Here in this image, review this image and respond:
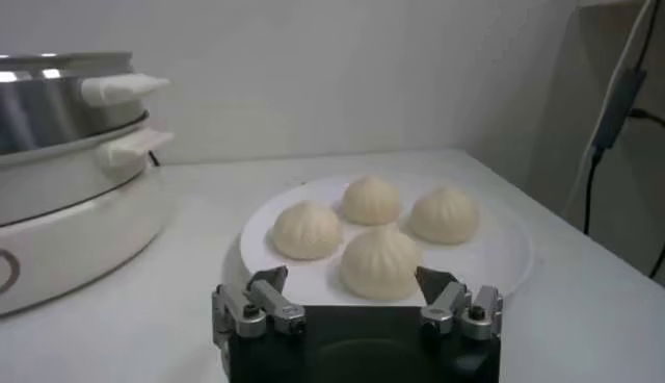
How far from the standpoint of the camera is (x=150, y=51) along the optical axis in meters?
0.61

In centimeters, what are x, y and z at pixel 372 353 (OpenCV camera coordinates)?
(1.4, 6.3, 13.4)

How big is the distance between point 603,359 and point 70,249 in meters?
0.48

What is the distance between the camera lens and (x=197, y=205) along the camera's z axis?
531 mm

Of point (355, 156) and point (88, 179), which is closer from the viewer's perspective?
point (88, 179)

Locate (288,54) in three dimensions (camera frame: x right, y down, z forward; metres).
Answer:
(-0.088, -0.253, 0.622)

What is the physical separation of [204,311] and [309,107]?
441mm

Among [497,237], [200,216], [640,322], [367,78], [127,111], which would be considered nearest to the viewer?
[640,322]

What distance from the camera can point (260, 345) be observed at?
5.47 inches

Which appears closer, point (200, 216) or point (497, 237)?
point (497, 237)

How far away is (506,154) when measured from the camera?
735 mm

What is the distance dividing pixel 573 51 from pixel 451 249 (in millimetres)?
541

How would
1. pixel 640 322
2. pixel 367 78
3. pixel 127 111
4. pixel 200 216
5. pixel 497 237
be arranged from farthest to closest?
1. pixel 367 78
2. pixel 200 216
3. pixel 497 237
4. pixel 127 111
5. pixel 640 322

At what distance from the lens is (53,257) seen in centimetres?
31.0

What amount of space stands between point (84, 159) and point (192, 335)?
7.54 inches

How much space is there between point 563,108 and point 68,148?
83.1 cm

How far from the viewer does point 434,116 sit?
688 mm

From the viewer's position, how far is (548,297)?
34.5 cm

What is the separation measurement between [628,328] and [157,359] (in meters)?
0.41

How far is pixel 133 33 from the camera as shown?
596mm

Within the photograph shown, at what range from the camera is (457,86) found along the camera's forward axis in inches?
26.34

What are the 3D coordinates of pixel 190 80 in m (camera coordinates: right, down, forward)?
(-0.271, -0.208, 0.628)

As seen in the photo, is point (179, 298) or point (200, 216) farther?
point (200, 216)
